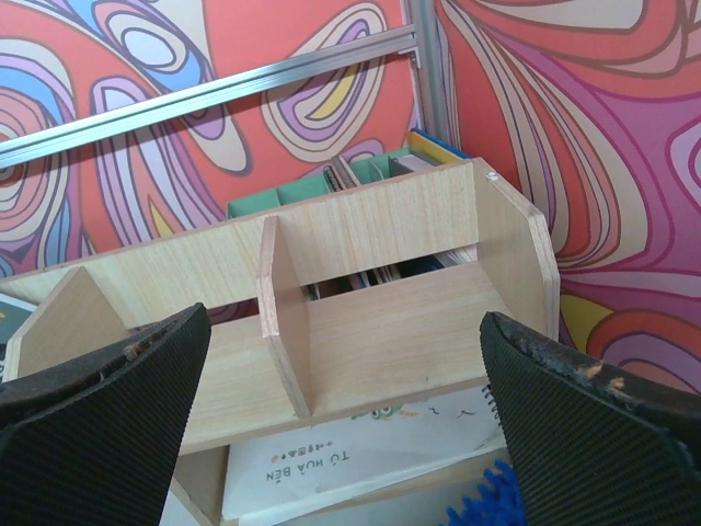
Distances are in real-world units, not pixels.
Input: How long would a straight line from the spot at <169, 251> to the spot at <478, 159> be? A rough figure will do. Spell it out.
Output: eleven inches
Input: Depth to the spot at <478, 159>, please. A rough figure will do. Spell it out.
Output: fifteen inches
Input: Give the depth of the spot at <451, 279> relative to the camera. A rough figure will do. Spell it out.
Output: seventeen inches
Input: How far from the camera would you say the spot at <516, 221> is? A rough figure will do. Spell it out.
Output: twelve inches
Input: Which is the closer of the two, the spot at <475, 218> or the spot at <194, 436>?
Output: the spot at <194, 436>
